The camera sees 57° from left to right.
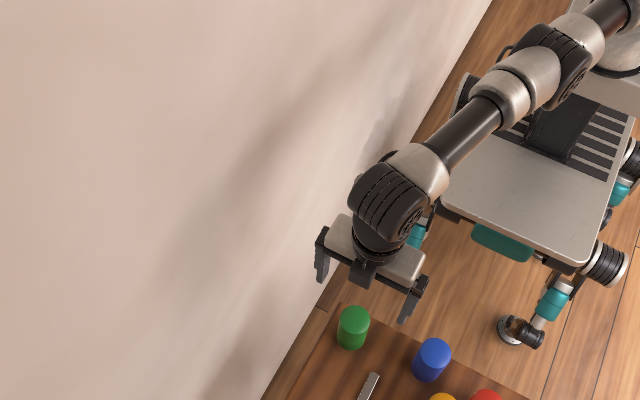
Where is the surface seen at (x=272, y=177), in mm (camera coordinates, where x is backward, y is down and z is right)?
(-952, -36, -77)

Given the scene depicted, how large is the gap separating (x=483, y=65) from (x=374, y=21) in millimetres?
1578

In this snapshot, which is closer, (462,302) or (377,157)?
(377,157)

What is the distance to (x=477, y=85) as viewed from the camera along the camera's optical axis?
2.456 feet

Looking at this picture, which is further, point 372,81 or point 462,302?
point 462,302

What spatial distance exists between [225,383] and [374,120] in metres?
0.725

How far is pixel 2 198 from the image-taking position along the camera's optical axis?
16.53 inches

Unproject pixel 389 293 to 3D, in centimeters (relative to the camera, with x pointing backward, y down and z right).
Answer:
(-196.5, 31.2, 23.2)

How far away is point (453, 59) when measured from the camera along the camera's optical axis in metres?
2.411

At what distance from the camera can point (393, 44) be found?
1.317m

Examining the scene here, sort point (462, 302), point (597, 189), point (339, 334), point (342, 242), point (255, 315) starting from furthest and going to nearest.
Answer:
point (462, 302) > point (597, 189) > point (255, 315) > point (339, 334) > point (342, 242)

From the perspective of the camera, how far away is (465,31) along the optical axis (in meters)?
2.367

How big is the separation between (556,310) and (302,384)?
2.919 ft

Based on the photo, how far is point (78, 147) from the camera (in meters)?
0.472

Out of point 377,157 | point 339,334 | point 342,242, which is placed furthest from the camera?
point 377,157

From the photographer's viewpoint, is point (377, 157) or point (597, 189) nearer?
point (597, 189)

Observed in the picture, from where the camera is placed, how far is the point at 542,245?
1.317 metres

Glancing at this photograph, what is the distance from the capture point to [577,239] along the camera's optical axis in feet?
4.357

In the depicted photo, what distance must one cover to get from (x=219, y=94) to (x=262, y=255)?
0.498 meters

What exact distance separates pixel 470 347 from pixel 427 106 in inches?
37.31

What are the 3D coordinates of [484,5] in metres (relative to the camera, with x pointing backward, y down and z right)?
(-2.567, -0.849, 0.718)

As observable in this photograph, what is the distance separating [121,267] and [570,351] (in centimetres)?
167.0

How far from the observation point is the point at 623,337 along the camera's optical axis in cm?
191.7
